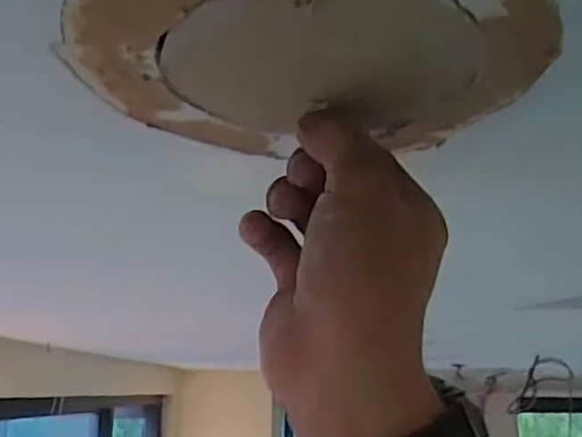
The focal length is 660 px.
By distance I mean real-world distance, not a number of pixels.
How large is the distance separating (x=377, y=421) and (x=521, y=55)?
0.447 ft

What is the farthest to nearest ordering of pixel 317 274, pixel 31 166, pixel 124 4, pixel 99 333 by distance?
pixel 99 333, pixel 31 166, pixel 317 274, pixel 124 4

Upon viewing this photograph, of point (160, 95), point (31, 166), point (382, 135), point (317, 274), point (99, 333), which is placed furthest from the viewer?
point (99, 333)

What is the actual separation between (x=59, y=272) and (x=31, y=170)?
273 millimetres

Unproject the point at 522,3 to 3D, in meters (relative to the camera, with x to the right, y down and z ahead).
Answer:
(0.071, -0.066, 0.208)

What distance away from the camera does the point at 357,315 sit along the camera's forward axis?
22.4 centimetres

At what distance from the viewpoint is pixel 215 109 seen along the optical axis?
28.9cm

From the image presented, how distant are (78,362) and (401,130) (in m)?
1.64

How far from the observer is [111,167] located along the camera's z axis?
5.411ft

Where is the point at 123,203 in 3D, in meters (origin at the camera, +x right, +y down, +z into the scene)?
(-0.436, -0.040, 1.698)

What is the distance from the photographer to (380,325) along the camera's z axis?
0.737ft

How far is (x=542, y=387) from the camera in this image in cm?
161.6

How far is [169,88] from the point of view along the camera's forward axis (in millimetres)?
265

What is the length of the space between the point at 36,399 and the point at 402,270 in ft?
5.70

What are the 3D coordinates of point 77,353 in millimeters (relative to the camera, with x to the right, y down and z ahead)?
(-570, 360, 1737)

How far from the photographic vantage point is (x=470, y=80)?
26.1 cm

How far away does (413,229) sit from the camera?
251 mm

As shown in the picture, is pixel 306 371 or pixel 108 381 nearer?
pixel 306 371

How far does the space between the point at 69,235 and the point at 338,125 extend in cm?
152.0

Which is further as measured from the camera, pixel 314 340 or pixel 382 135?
pixel 382 135

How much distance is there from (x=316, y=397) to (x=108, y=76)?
144 millimetres

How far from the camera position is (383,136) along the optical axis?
308mm
